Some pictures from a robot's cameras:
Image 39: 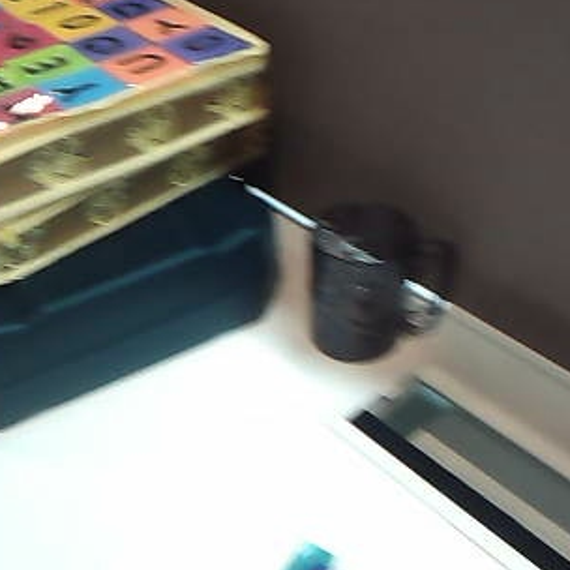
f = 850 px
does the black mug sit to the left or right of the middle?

right

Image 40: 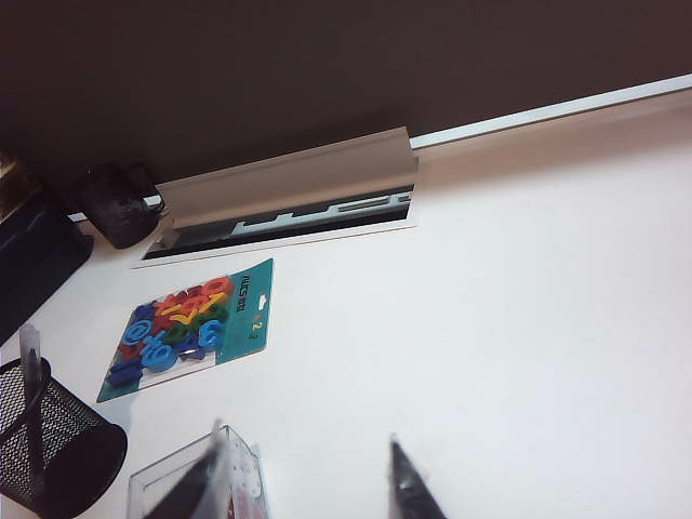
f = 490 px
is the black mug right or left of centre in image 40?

left

